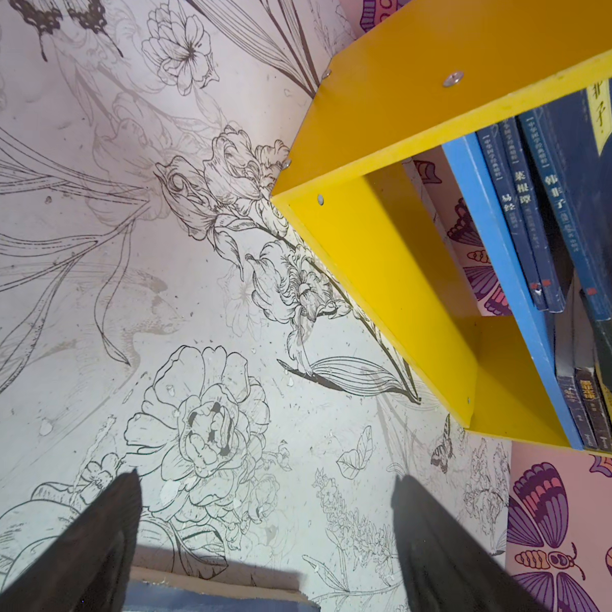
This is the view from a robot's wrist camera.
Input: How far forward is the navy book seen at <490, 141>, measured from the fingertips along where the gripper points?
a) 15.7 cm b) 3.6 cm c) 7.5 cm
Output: a)
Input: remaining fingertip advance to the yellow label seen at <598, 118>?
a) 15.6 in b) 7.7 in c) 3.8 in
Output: b)
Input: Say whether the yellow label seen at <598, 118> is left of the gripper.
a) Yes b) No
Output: b)
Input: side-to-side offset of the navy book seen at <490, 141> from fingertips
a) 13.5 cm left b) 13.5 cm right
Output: b)
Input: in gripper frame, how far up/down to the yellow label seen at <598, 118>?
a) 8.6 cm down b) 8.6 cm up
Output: b)
